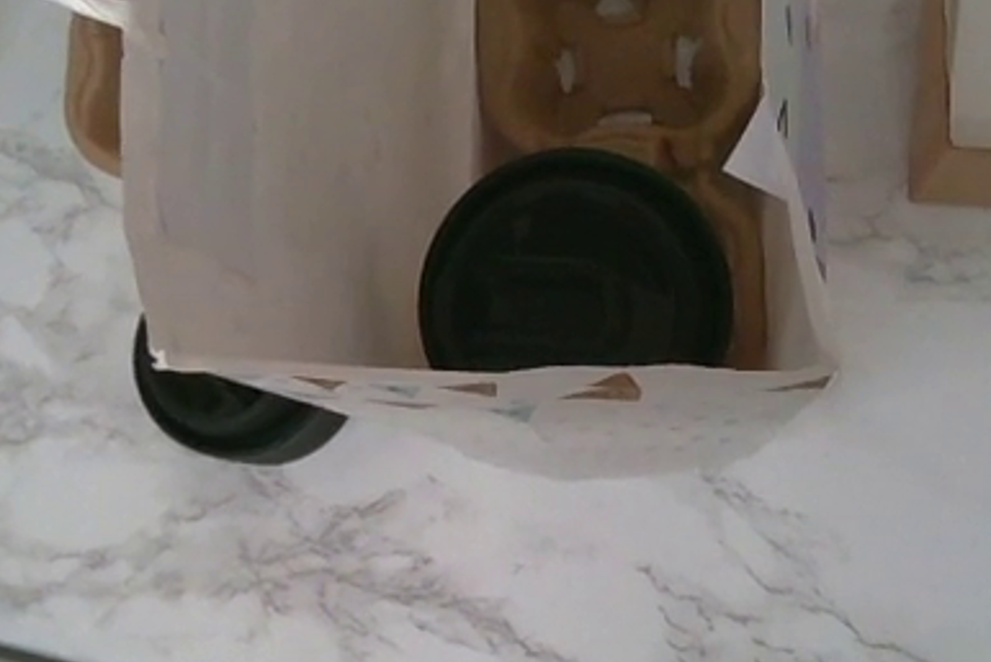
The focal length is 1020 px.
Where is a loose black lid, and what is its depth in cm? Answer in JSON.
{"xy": [230, 413], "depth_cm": 40.4}
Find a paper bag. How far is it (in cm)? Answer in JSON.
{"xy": [281, 57], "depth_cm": 24.2}
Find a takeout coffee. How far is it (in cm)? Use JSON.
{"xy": [577, 297], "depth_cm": 27.7}
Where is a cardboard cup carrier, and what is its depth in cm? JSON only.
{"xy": [616, 19], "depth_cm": 42.8}
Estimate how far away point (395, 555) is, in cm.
43.1
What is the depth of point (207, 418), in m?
0.406
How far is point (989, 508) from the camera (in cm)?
37.9
